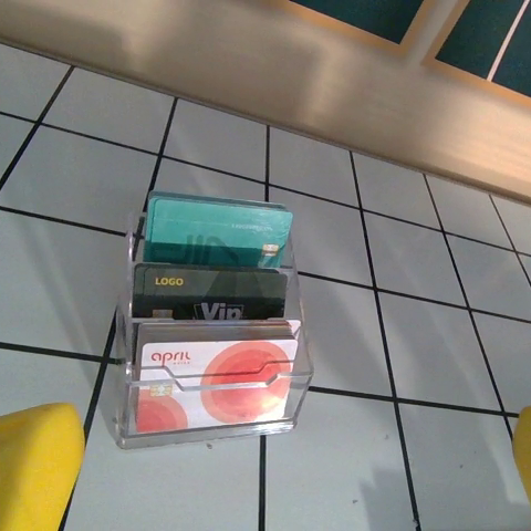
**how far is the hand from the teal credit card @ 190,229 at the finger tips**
Approximately 18.9 centimetres.

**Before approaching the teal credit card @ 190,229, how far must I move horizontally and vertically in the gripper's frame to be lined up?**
6.3 centimetres to the left, 2.4 centimetres down.

